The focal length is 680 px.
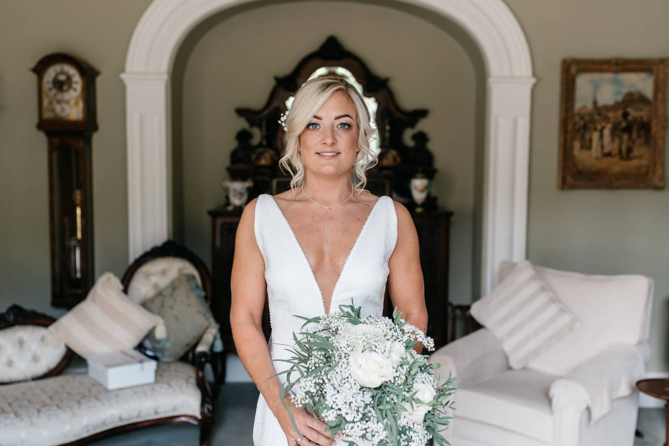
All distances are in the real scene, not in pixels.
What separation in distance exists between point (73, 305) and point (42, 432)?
1.51 metres

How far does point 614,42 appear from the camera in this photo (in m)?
4.45

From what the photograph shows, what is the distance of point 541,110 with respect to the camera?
14.8ft

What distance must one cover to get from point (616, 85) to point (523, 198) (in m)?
0.94

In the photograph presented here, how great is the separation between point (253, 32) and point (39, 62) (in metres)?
1.54

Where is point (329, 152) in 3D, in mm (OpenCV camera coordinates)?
(-13, -184, 1766)

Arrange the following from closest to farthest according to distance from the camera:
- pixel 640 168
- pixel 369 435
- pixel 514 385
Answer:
pixel 369 435, pixel 514 385, pixel 640 168

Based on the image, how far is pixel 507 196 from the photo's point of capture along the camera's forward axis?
4.56m

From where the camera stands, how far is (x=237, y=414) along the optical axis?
4278 millimetres

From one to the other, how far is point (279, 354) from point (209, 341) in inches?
82.9

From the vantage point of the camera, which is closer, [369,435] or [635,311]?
[369,435]

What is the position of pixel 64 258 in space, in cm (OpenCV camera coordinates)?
(-183, 24, 455)

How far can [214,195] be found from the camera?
5.17 meters

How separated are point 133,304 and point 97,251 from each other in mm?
843

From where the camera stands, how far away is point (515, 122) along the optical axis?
4.52 meters

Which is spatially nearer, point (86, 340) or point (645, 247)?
point (86, 340)

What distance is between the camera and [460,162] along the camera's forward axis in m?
5.18

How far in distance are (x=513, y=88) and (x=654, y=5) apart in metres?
1.03

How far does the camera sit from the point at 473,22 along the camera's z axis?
452 cm

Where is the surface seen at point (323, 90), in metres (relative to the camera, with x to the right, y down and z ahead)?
(-0.03, -0.34, 1.74)

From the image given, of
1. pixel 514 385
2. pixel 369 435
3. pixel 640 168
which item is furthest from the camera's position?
pixel 640 168

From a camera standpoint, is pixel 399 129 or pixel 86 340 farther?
pixel 399 129

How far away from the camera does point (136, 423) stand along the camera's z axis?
351cm
